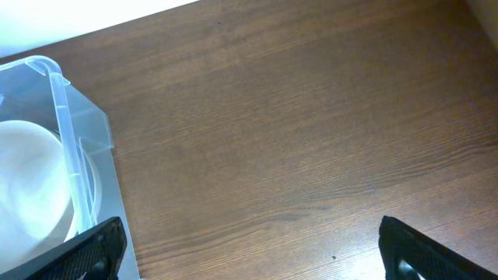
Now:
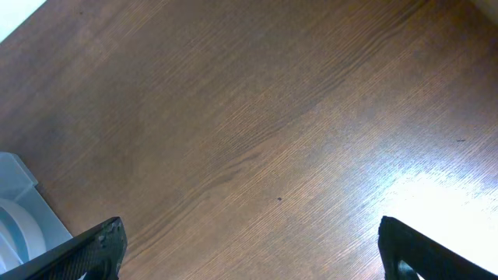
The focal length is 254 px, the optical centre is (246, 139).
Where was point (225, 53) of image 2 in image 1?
[330, 107]
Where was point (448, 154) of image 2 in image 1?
out of view
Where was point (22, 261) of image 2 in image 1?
[86, 217]
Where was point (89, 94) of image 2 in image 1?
[196, 90]
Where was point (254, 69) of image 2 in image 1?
[351, 131]
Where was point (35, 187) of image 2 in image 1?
[111, 150]
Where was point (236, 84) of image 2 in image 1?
[331, 137]
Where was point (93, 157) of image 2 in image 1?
[176, 146]
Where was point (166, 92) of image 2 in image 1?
[266, 117]
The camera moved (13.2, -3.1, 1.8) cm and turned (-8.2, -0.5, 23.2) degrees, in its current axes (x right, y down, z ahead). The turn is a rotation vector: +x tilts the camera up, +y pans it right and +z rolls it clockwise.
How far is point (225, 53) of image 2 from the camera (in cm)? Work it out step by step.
Match in image 1: (330, 107)
Lens distortion: small
Without the rotation = (330, 107) rotated by (8.2, 0.5, -23.2) degrees = (308, 37)
Disparity in x = 308 - 225 = 83 px
Pixels from centre = 308 - 246 = 62 px
Depth = (focal length * move right - pixels from centre * move ahead) / disparity = (254 * 13.2 - 62 * 1.8) / 83 = (3352.8 - 111.6) / 83 = 3241.2 / 83 = 39.1 cm
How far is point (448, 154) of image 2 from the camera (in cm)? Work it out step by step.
Match in image 1: out of view, so can't triangulate
Estimated depth ~ 34.9 cm
